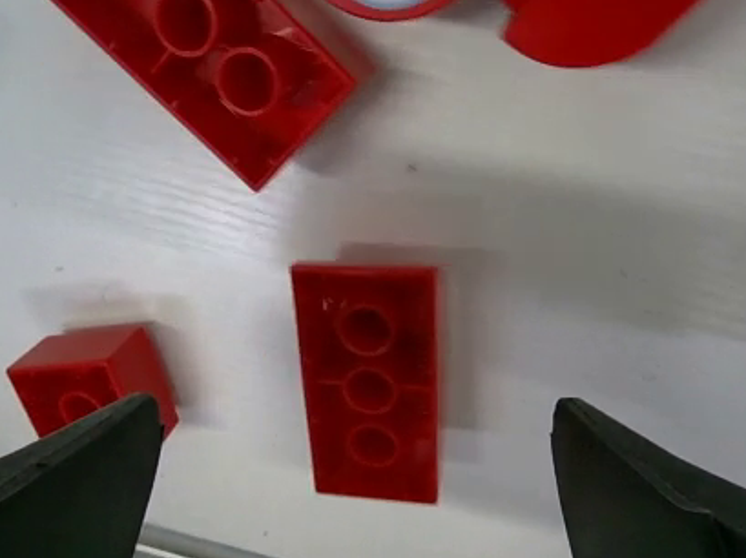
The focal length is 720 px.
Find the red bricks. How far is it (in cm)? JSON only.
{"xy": [376, 416], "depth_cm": 17.2}
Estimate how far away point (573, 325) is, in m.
0.172
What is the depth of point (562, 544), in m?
0.204
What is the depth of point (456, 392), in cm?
18.7
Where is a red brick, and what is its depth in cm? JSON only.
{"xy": [367, 382], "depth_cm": 17.1}
